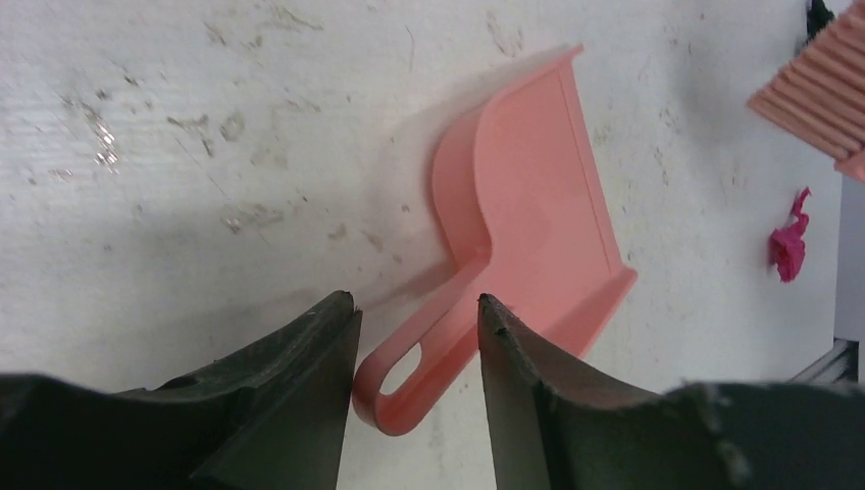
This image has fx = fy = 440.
Operator: Where does the smooth plastic dustpan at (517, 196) sit, left or right, with respect to the gripper?
Robot: right
Operator: Suppose you drive the end effector forward by 100 millimetres. Would you still come up short of the smooth plastic dustpan? (Y/N)
Robot: N
